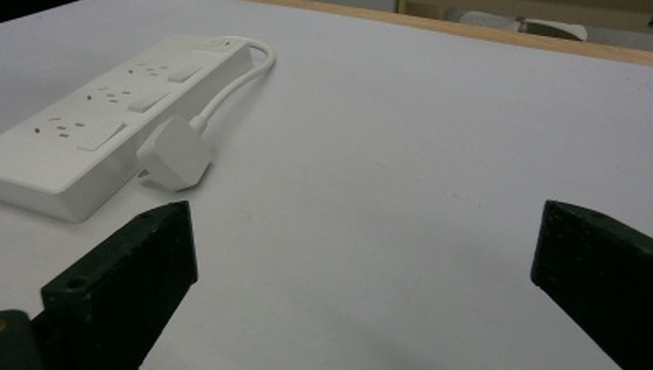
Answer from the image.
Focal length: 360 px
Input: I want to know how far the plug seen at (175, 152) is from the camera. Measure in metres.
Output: It's 0.21 metres away.
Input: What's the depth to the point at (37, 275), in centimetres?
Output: About 18 centimetres from the camera.
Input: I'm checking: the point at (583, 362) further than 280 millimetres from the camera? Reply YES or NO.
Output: NO
